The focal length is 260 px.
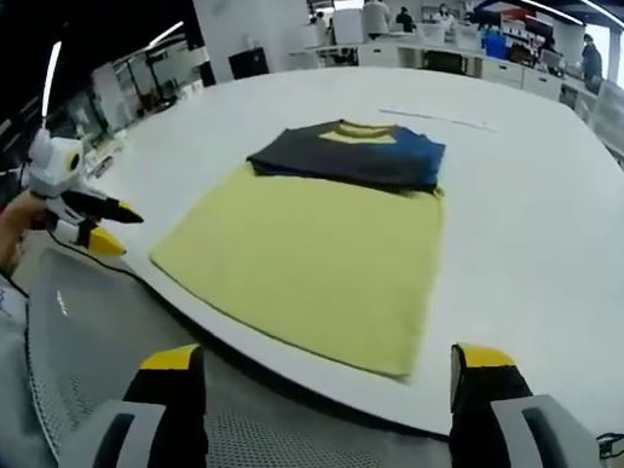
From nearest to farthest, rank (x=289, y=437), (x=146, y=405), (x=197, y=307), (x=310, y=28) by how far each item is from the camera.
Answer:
1. (x=146, y=405)
2. (x=289, y=437)
3. (x=197, y=307)
4. (x=310, y=28)

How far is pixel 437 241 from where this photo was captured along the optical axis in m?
0.26

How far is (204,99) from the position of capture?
1105mm

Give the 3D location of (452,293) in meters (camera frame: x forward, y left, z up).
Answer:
(0.215, -0.135, -0.057)

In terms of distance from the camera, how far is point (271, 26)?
212.5 centimetres

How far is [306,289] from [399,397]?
13.6 centimetres

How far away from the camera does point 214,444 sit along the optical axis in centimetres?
16.8

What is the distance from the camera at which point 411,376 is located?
0.569 ft

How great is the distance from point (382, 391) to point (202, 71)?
403.8cm

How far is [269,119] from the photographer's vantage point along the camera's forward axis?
0.63 meters

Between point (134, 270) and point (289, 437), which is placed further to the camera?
point (134, 270)

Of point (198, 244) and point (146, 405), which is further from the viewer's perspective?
point (198, 244)

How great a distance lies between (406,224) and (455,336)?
143 mm

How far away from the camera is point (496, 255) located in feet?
0.75

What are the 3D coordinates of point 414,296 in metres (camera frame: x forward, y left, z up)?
(0.221, -0.095, -0.059)

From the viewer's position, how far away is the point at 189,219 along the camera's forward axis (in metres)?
0.38

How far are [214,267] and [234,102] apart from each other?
2.719 ft

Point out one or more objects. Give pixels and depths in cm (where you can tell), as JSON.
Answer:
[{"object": "white table", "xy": [550, 249]}, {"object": "yellow template", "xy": [308, 255], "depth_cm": 28.1}]
